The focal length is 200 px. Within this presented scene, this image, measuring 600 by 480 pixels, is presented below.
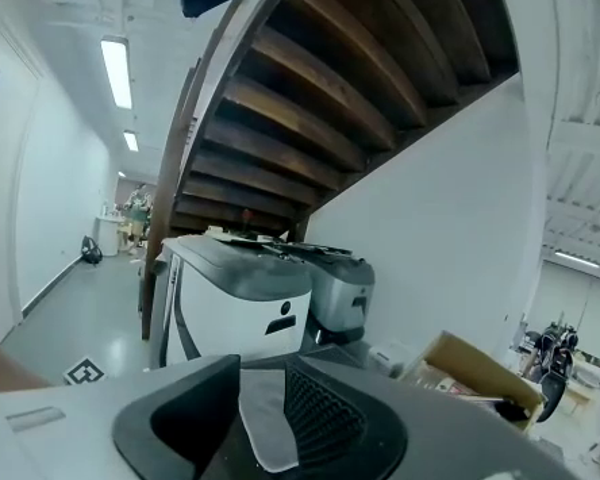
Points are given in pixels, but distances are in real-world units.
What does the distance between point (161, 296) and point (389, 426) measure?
949 millimetres

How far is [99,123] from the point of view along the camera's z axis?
207.3 cm

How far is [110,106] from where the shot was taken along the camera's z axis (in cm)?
198.0

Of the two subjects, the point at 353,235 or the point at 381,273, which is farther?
the point at 353,235

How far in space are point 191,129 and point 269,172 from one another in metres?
0.714

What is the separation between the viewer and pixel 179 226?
1735mm

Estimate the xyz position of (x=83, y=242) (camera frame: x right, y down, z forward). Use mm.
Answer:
(-3749, -47, 2370)

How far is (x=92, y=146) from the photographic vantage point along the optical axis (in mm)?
2160

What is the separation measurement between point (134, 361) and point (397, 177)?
2.346m

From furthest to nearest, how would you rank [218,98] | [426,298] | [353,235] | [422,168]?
[353,235], [422,168], [426,298], [218,98]

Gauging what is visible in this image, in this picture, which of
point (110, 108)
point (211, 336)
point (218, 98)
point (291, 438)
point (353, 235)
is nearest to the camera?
point (291, 438)

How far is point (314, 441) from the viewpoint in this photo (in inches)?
2.74

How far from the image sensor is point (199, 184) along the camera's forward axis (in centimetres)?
142.3

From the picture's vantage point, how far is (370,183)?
1.569 meters

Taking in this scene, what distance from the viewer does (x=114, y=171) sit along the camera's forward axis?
282.5 centimetres

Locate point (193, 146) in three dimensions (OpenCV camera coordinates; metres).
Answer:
(-0.597, -0.562, 1.044)

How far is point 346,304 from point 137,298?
2.394 m

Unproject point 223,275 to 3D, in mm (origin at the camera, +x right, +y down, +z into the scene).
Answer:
(-227, 104, 573)

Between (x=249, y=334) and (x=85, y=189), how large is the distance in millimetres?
3873

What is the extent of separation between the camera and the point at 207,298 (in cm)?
56.1

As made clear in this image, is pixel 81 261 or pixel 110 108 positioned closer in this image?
pixel 110 108

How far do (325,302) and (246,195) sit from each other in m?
1.097

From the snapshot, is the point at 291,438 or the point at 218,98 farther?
the point at 218,98
